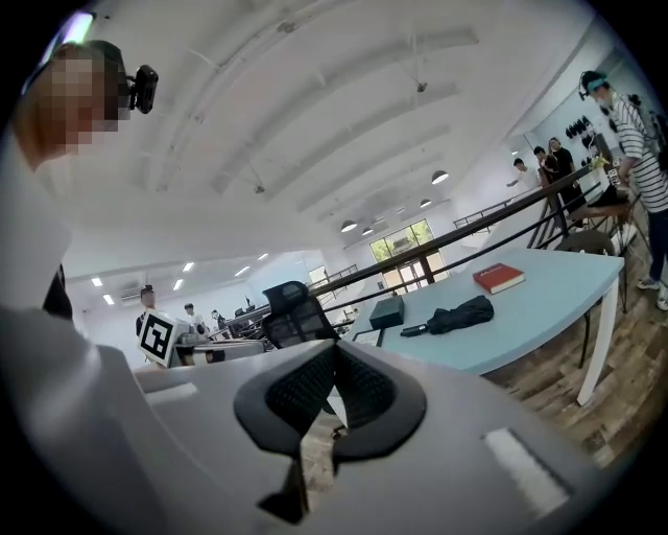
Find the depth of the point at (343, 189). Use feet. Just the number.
16.6
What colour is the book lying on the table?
The book is red.
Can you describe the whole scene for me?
This is a fisheye view of a bright room with a white ceiling, hanging lamps and a dark railing running across it. A pale table holds a red book, a folded black umbrella and a dark box, with a black mesh office chair nearby. Several people stand around the room, including one close on the left with a device strapped to their head and one in a striped shirt on the right.
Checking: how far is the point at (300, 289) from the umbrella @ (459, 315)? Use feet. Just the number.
3.1
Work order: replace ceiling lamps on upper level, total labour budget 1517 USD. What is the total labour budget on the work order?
The total labour budget is 1517 USD.
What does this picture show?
It shows a wide-angle view of an indoor workspace with a pale table holding a few items, an office chair, a railing and several people.
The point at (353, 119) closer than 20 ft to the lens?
yes
